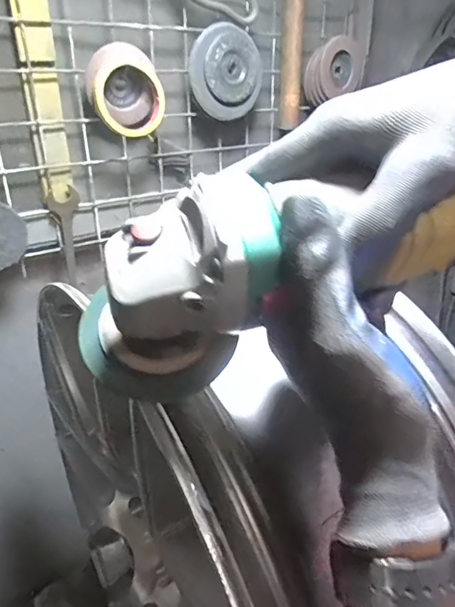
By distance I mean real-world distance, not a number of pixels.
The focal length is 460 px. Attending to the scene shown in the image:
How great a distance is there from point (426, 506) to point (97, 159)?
0.550m

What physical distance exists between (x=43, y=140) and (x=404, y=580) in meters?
0.565

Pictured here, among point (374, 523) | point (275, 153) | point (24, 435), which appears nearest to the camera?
point (374, 523)

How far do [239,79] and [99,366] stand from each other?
1.685 ft

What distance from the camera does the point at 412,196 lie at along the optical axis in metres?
0.203

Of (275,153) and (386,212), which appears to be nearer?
(386,212)

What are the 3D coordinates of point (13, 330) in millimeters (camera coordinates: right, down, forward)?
(-317, 41, 677)

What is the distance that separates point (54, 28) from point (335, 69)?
405mm

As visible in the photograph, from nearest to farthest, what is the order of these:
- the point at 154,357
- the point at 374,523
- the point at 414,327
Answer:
the point at 374,523 < the point at 154,357 < the point at 414,327

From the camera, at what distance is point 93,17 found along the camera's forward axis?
552 millimetres

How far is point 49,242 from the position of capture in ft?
1.974

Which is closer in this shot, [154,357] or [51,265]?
[154,357]

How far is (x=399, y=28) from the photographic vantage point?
0.886 metres

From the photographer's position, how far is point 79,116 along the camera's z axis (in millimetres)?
564

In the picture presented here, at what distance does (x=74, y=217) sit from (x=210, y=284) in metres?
0.455

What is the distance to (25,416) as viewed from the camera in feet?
2.334

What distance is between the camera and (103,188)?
2.038 ft

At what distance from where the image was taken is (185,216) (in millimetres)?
231

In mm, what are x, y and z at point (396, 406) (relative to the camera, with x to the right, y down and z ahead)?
(73, 44, 198)

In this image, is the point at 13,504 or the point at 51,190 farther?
the point at 13,504

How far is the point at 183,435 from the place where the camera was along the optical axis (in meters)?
0.257

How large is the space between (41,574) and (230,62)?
896 mm

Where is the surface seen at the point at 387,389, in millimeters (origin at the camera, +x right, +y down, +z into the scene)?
(69, 37, 196)
